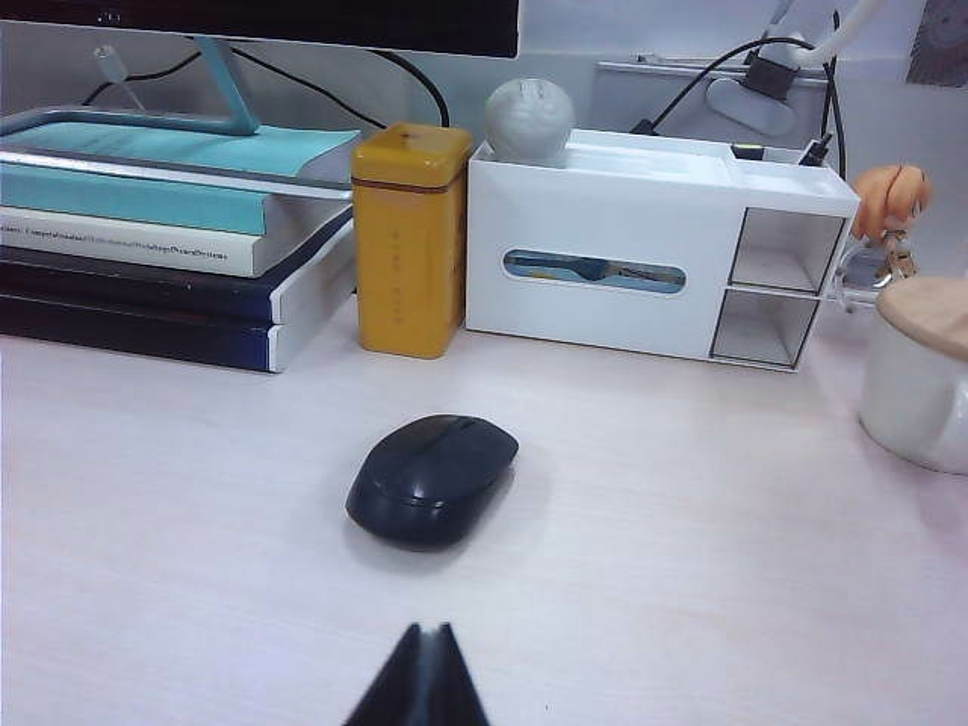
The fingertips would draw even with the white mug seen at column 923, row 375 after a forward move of twenty-four centimetres.
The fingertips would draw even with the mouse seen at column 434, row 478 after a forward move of seventeen centimetres.
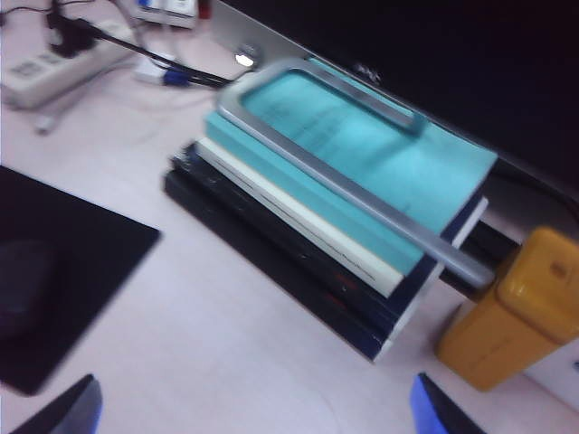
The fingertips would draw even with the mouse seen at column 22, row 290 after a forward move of nineteen centimetres.
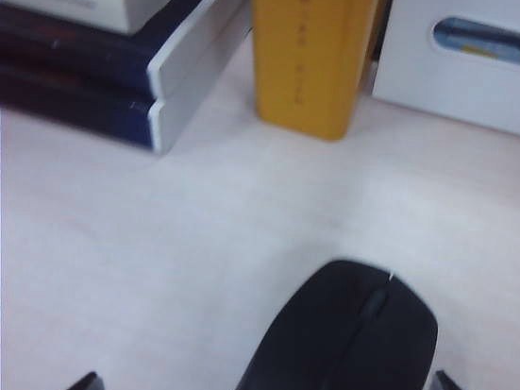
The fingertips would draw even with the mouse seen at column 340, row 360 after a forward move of four centimetres.
